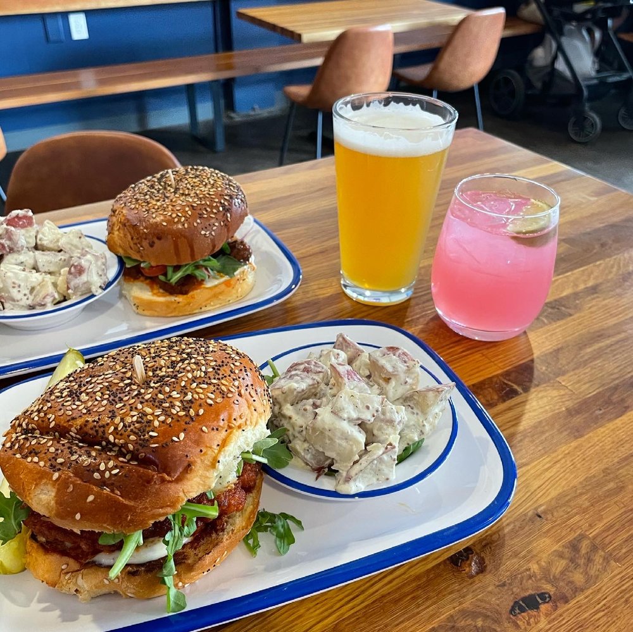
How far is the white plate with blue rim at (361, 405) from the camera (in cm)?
34.6
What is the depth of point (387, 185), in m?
0.485
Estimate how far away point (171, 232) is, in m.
0.508
